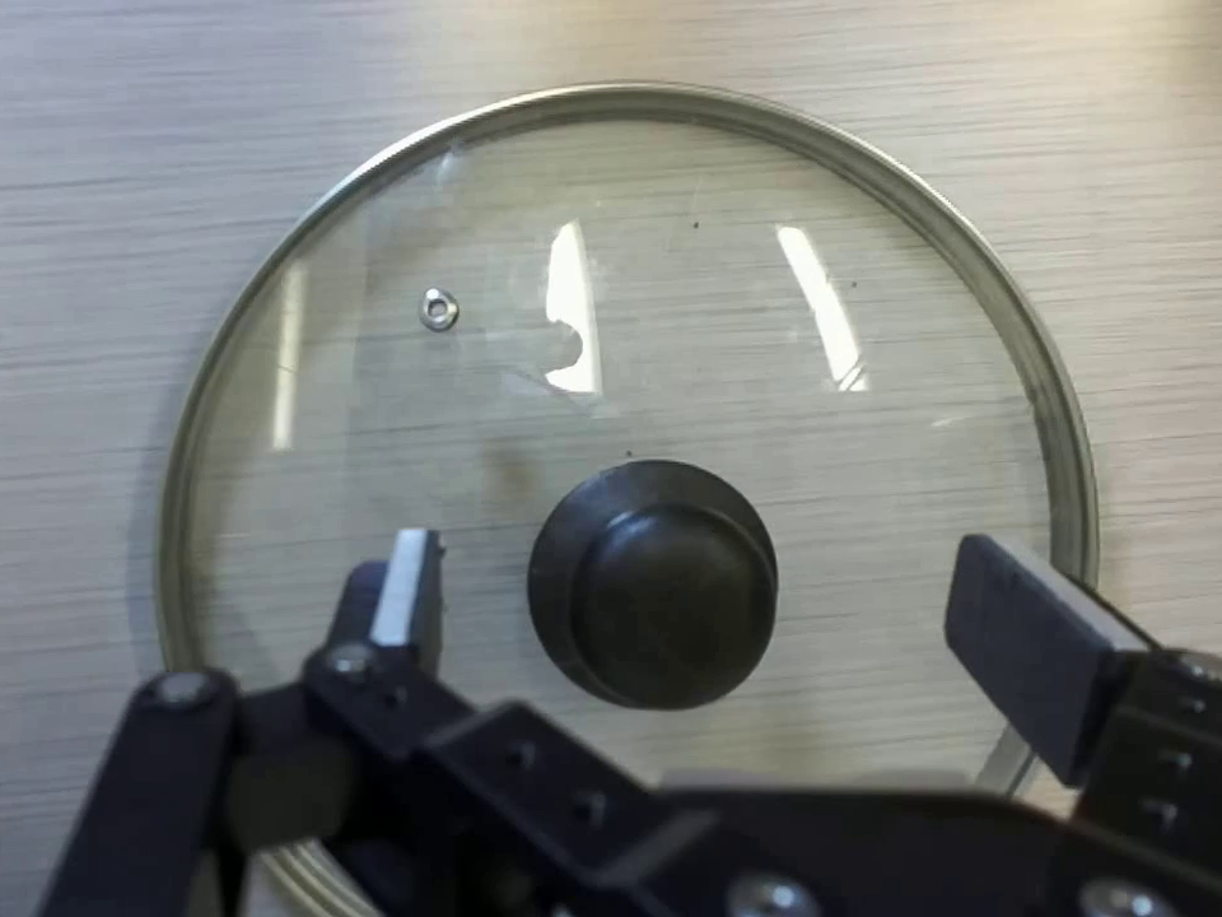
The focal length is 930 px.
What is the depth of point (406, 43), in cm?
24.4
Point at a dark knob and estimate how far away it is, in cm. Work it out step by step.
Pixel: (653, 555)
Edge pixels: (528, 585), (775, 585)
Apparent span = 775 - 528 = 247 px
Real span ≈ 6.0 cm
Depth = focal length × real span / apparent span = 930 × 6.0 / 247 = 22.6 cm
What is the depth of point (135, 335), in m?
0.249
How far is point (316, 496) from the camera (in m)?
0.256
